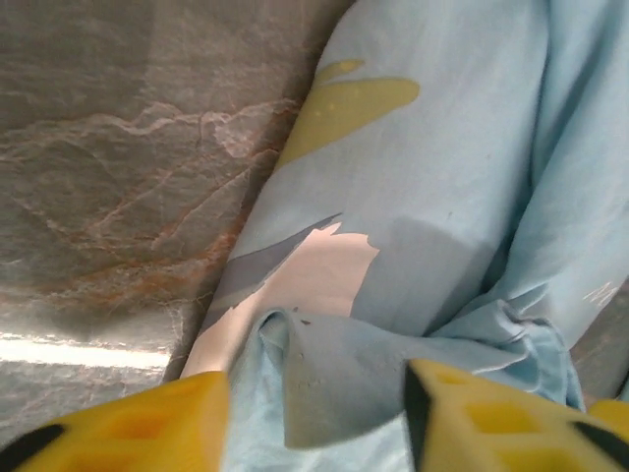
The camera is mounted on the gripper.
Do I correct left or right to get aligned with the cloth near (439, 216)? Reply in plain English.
Confirmed: right.
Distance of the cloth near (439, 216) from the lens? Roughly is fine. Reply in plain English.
Roughly 13 cm from the viewpoint.
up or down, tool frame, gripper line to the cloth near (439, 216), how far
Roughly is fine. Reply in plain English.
A correction of 2 cm up.
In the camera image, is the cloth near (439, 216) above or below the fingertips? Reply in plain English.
The cloth near (439, 216) appears above the fingertips in the camera image.
